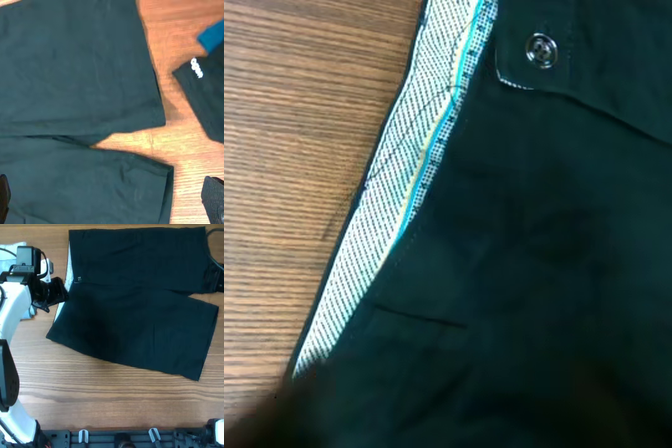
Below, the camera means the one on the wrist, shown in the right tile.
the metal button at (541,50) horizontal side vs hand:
right
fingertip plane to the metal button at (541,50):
5in
